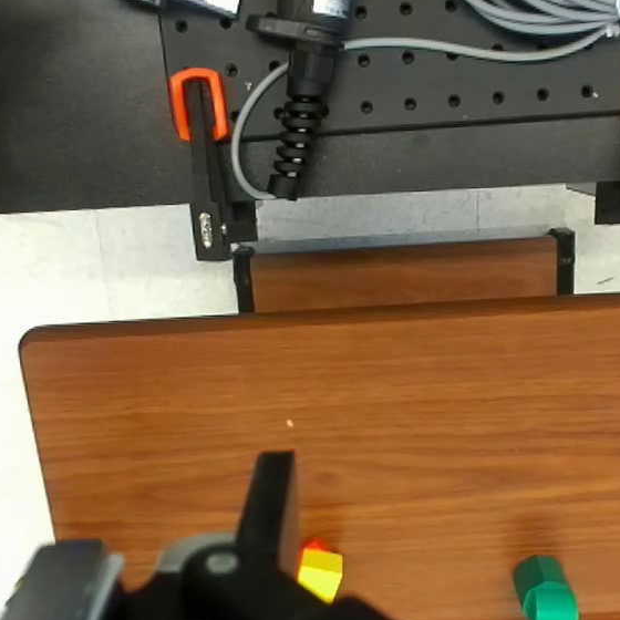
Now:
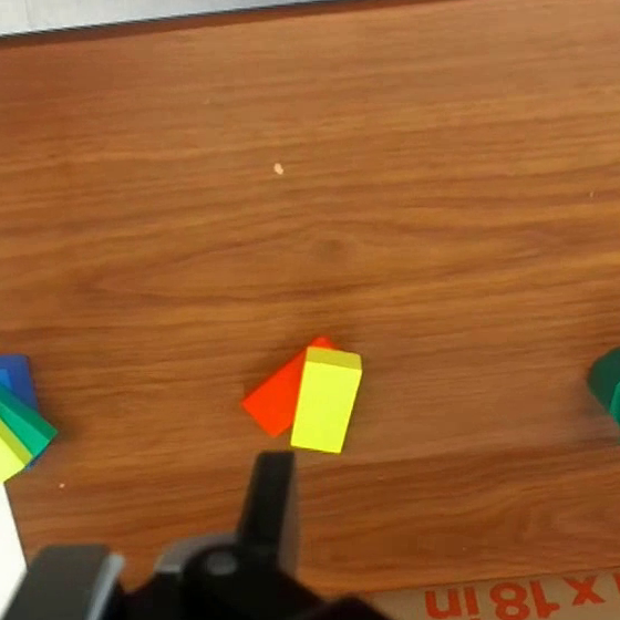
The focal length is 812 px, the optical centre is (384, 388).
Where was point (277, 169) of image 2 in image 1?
[288, 423]
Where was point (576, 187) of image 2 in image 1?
[505, 445]
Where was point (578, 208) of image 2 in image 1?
[506, 458]
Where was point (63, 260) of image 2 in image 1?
[130, 477]
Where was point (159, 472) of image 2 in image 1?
out of view
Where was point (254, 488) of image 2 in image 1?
on the gripper
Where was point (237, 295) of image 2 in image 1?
hidden
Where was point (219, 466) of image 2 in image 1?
out of view
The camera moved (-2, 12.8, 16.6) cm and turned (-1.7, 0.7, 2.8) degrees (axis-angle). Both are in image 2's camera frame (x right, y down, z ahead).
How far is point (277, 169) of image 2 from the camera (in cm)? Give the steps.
Match in image 1: (288, 423)
Lens distortion: small
Corrected for the turn = (288, 423) rotated by (1.7, -0.7, -2.8) degrees = (279, 404)
Parallax in y = 404 - 169 = 235 px
Pixels from centre = 404 - 388 = 16 px
Depth = (focal length * move down - pixels from centre * move ahead) / parallax = (812 * 12.8 - 16 * 16.6) / 235 = (10393.6 - 265.6) / 235 = 10128 / 235 = 43.1 cm
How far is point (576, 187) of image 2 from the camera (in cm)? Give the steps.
Match in image 1: (505, 445)
Lens distortion: small
Corrected for the turn = (505, 445) rotated by (1.7, -0.7, -2.8) degrees = (497, 415)
Parallax in y = 415 - 187 = 228 px
Pixels from centre = 415 - 388 = 27 px
Depth = (focal length * move down - pixels from centre * move ahead) / parallax = (812 * 12.8 - 27 * 16.6) / 228 = (10393.6 - 448.2) / 228 = 9945.4 / 228 = 43.6 cm
